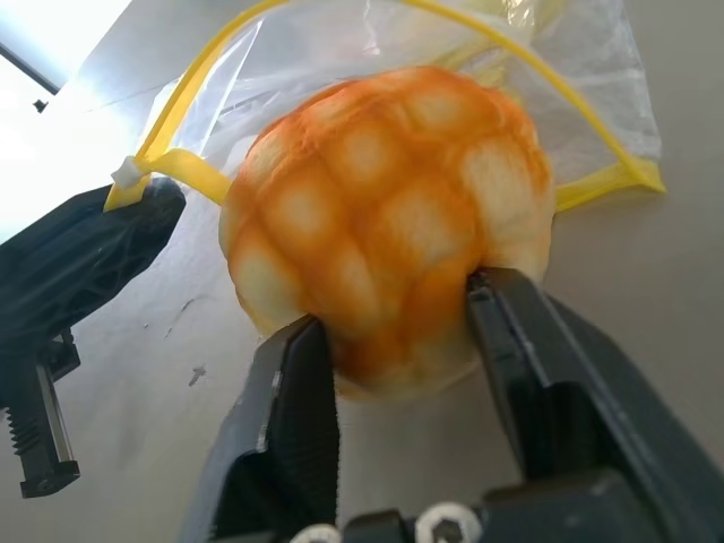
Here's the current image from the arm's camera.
The point at x=638, y=179 has a depth from the camera of 129 millimeters.
Along the camera's viewing axis, the point at x=250, y=217 is 94 millimeters out.
The camera is separated from the point at x=335, y=370 by 96 millimeters.
Along the camera's viewing axis, the point at x=393, y=308 is 85 millimeters out.
